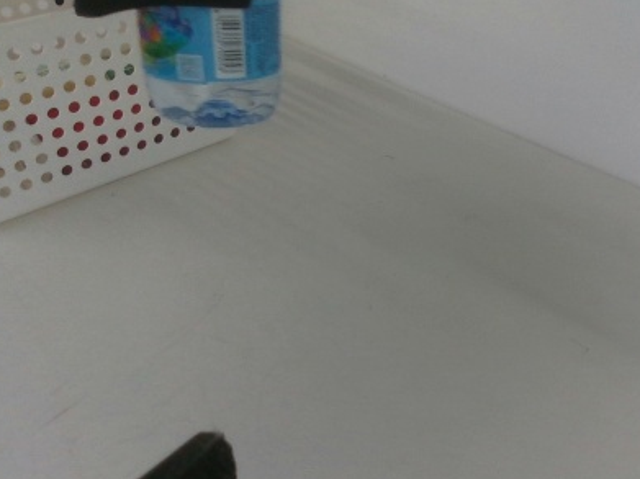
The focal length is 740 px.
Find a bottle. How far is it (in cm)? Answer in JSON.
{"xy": [210, 46], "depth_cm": 32.9}
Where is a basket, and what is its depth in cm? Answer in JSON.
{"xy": [31, 123], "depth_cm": 51.5}
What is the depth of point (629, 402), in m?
0.443
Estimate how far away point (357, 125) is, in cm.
70.2
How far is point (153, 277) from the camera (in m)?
0.513
